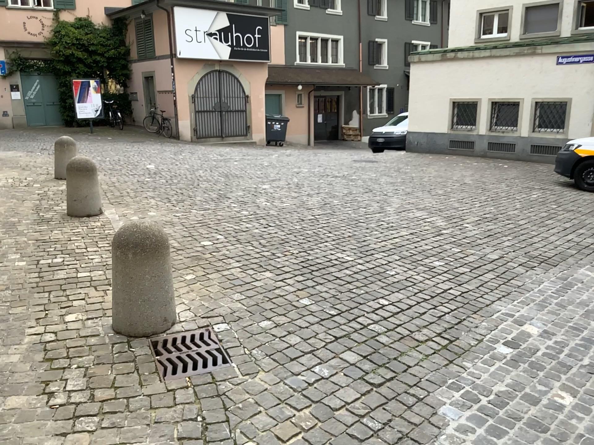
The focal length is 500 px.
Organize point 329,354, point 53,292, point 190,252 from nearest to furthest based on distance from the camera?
point 329,354 < point 53,292 < point 190,252

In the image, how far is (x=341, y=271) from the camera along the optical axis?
444 cm

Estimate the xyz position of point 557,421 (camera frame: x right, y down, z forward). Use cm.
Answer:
(134, 101, 253)

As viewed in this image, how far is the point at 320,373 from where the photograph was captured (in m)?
2.76

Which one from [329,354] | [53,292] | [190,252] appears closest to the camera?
[329,354]

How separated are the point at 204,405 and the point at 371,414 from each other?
814mm

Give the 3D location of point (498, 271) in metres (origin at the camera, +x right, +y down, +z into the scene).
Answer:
(1.98, 0.46, 4.77)

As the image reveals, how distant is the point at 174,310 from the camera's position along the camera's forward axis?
3.28m

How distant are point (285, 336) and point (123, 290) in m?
1.04

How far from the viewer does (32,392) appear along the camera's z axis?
2.49m

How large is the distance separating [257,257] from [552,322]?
2486mm

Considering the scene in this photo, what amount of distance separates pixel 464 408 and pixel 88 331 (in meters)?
2.25

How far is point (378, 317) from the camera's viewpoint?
11.6 feet

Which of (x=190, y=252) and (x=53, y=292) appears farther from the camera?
(x=190, y=252)

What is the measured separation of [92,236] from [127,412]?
3.03 meters

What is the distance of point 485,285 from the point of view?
14.4ft

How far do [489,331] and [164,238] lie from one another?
2.30m

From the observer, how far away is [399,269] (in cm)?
461

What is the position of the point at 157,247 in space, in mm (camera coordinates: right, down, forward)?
(-803, 151, 2980)

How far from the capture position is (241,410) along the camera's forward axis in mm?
2389

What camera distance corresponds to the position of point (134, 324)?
3.02 m

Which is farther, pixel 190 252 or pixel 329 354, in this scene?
pixel 190 252
